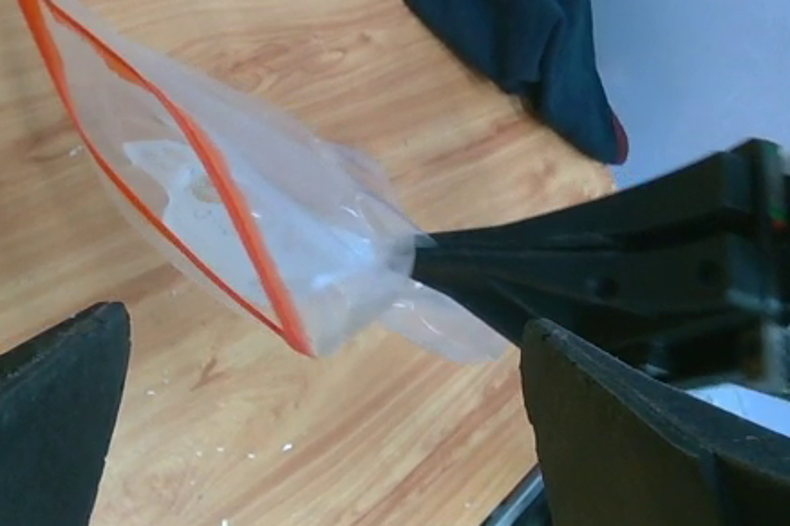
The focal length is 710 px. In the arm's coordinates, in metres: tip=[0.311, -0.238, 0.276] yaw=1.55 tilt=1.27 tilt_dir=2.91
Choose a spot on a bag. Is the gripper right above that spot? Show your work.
Bag: at (335, 230)
Going straight down, the gripper lands at: (22, 407)
Error right in the picture ≈ 0.050 m
Error up in the picture ≈ 0.051 m
Picture right, in the arm's axes = (cos(yaw), sin(yaw)) = (cos(1.55), sin(1.55)) = (0.021, 1.000)
Picture up, in the arm's axes = (-sin(yaw), cos(yaw)) = (-1.000, 0.021)
Move = error right × picture right + error up × picture up = 0.050 × (0.021, 1.000) + 0.051 × (-1.000, 0.021) = (-0.050, 0.051) m
New position = tip + move = (0.311, -0.238) + (-0.050, 0.051) = (0.261, -0.187) m
Length of the move = √((-0.050)² + 0.051²) = 0.071 m
Lined up (within 0.02 m)? 0.071 ≥ 0.02, so no
